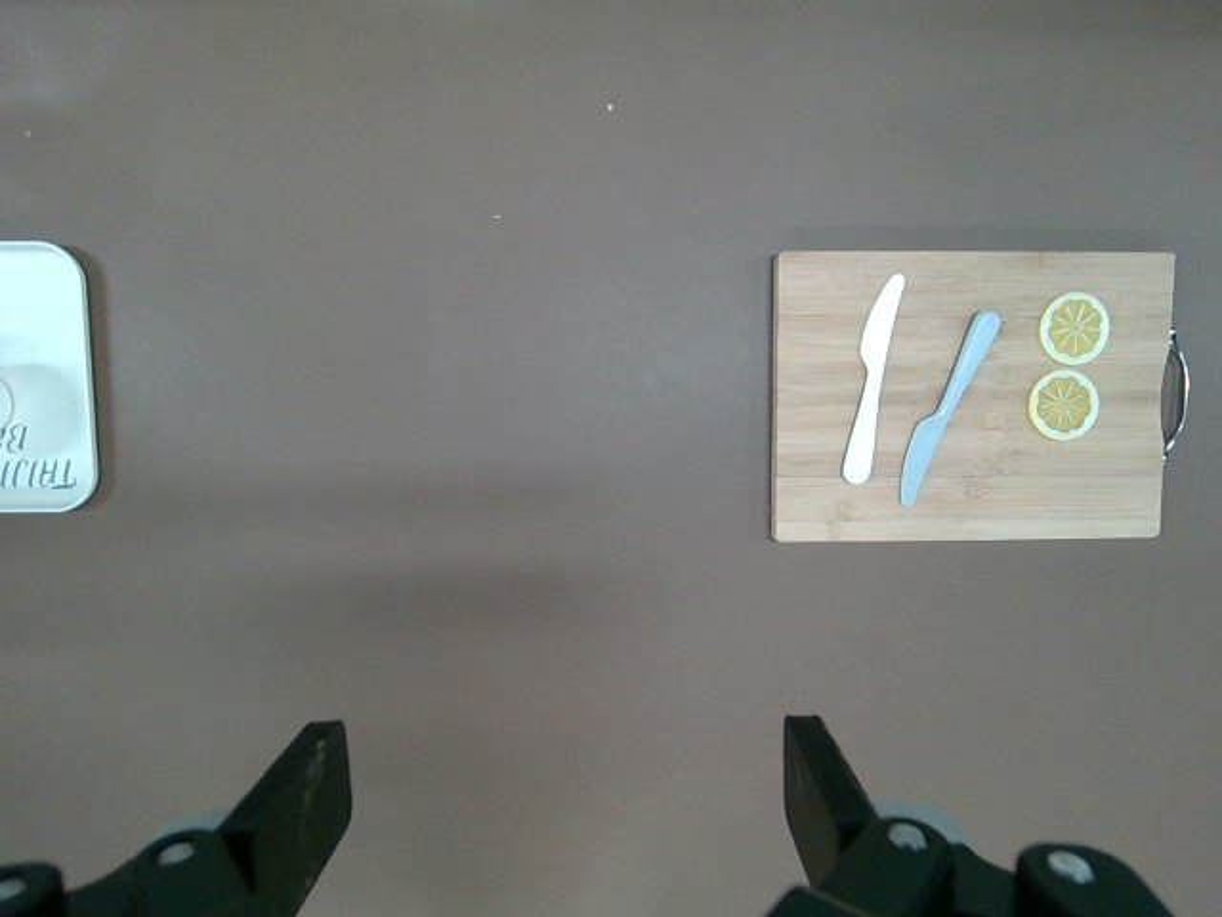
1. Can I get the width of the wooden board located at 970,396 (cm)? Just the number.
32.5
